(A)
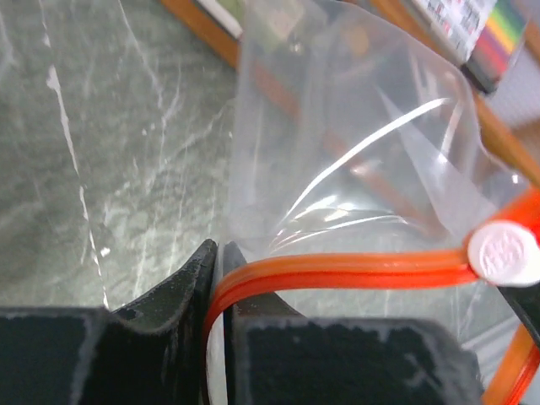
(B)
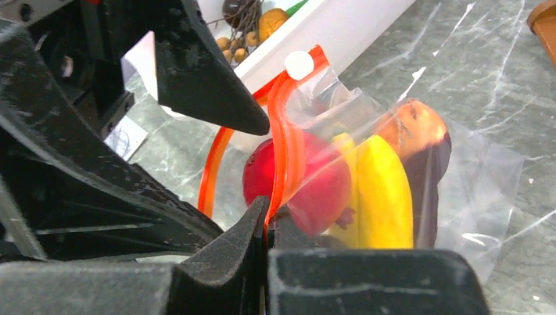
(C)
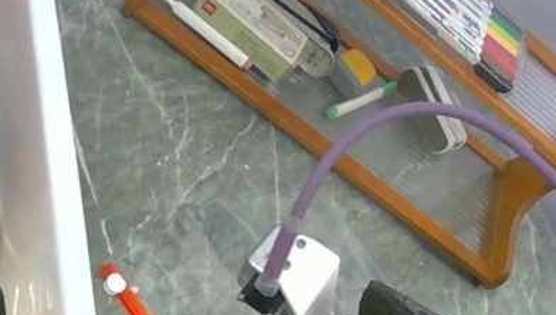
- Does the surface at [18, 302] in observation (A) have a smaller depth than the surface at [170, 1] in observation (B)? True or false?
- false
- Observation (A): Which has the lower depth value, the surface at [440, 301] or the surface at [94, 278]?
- the surface at [94, 278]
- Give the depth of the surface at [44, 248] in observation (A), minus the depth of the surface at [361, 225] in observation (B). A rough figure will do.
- 8 cm
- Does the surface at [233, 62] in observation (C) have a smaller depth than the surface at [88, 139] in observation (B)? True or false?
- false
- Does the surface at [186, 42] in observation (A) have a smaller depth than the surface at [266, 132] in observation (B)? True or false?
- false
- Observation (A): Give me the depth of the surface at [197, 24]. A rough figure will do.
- 37 cm
